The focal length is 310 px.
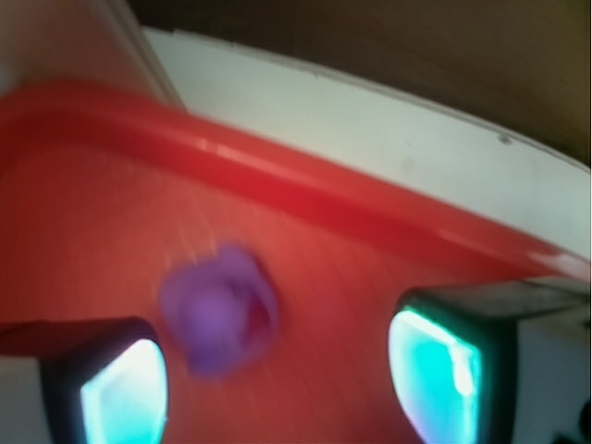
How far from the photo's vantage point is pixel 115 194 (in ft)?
0.397

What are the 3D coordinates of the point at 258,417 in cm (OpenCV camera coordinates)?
(-0.8, 6.5, 10.2)

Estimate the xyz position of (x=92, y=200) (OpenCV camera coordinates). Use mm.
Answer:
(-76, -11, 121)

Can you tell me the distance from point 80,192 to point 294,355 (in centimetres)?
10.6

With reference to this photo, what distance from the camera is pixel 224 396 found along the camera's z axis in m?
0.103

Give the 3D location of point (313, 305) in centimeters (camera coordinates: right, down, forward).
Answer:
(1.1, 2.9, 11.0)

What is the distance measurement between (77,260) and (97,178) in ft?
0.111

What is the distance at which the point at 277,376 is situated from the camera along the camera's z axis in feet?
0.343

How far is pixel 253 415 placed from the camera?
0.102 meters

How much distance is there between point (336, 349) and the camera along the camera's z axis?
0.106 meters

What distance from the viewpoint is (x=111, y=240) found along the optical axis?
118 millimetres

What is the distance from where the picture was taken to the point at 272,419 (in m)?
0.101

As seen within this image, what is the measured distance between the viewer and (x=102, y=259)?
11.6 cm

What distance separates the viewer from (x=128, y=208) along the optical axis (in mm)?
120

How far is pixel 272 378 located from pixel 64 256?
9.3 cm
